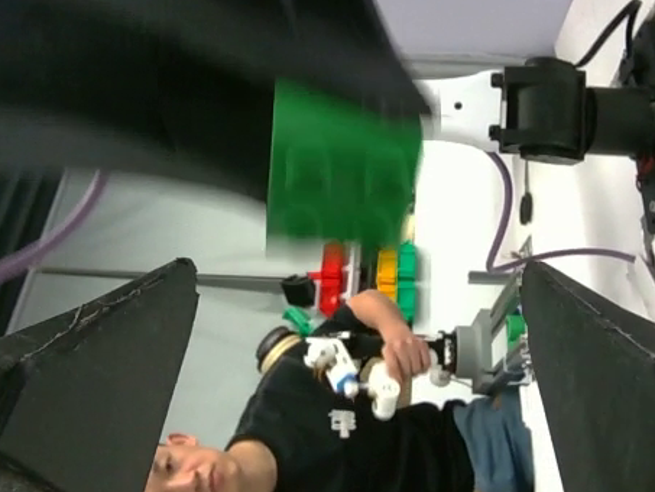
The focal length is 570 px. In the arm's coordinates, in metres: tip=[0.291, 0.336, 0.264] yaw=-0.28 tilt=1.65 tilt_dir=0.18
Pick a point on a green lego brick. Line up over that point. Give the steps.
Green lego brick: at (344, 164)
Where the gripper would land: right of the image
Error right in the image ≈ 0.020 m (as if seen from straight overhead; perspective puts the point's pixel left of the landing spot)
Error up in the image ≈ -0.031 m
Image right, in the arm's axes = (cos(yaw), sin(yaw)) = (cos(-0.28), sin(-0.28)) = (0.961, -0.276)
Image up, in the arm's axes = (-sin(yaw), cos(yaw)) = (0.276, 0.961)
Move = error right × image right + error up × image up = 0.020 × (0.961, -0.276) + (-0.031) × (0.276, 0.961) = (0.011, -0.035) m
Goal = tip + move = (0.291, 0.336) + (0.011, -0.035) = (0.302, 0.301) m
Distance to move = √(0.011² + (-0.035)²) = 0.037 m
Lined up before the move (within 0.02 m)? 0.037 ≥ 0.02, so no
